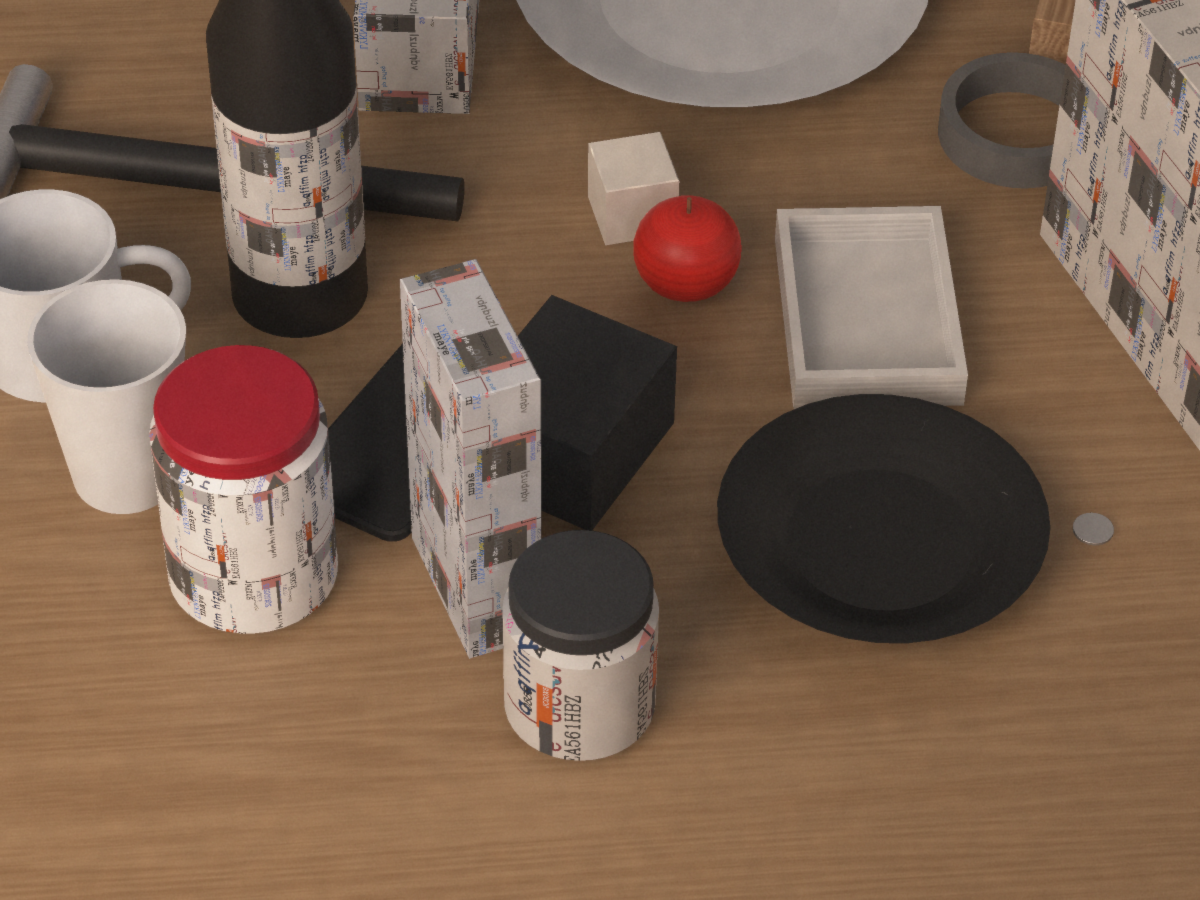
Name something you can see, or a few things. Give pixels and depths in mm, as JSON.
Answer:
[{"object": "jar", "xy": [244, 489], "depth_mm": 1570}, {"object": "tray", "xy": [869, 304], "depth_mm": 1815}]

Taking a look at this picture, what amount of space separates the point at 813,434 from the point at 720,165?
0.232m

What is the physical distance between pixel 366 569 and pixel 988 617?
0.319 m

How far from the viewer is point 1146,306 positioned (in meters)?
1.757

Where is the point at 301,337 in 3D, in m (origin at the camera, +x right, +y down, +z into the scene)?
(-0.164, -0.062, 1.797)

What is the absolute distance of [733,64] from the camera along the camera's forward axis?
1.950m

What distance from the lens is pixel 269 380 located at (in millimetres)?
1594

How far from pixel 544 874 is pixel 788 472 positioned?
280 millimetres

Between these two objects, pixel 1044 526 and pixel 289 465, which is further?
pixel 1044 526

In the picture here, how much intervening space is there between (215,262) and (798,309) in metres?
0.330

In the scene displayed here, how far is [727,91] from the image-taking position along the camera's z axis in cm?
191.8

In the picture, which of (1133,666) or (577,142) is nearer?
(1133,666)

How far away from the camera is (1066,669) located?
5.397ft

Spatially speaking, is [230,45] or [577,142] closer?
[230,45]

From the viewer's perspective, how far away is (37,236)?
69.98 inches

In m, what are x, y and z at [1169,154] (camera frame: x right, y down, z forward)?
(0.293, -0.152, 1.682)

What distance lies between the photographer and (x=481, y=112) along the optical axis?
6.315ft

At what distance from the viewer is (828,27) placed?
77.73 inches
